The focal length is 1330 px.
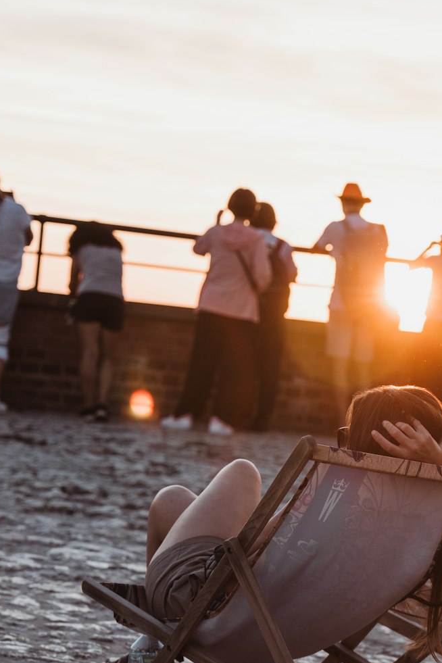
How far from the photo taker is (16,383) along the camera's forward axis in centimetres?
1344

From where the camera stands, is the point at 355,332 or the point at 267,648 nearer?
the point at 267,648

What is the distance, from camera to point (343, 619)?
11.5 ft

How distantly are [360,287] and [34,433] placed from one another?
3.03m

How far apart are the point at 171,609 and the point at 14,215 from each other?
872 centimetres

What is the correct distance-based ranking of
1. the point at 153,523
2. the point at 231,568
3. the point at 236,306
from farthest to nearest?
the point at 236,306 → the point at 153,523 → the point at 231,568

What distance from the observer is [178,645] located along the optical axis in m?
3.53

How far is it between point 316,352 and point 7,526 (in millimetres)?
7242

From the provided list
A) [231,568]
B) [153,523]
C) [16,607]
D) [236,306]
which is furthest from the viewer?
[236,306]

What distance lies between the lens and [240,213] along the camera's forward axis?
1164cm

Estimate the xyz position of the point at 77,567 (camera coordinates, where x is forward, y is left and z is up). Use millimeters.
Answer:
(6125, 656, -1079)

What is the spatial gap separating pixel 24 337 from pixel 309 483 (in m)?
10.3

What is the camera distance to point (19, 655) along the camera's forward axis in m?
4.44

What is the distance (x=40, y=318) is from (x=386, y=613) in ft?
32.5

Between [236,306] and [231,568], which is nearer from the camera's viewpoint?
[231,568]

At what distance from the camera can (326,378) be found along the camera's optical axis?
13.9m

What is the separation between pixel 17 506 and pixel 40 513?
22 centimetres

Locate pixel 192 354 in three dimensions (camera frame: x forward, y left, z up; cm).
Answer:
(1228, 26, -21)

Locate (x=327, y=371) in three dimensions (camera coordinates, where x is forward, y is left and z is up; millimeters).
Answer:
(13902, -1112, -417)

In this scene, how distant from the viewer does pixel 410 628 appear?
12.9 feet

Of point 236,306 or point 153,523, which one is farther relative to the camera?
point 236,306

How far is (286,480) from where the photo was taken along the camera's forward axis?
125 inches

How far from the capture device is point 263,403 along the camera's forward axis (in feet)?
42.1
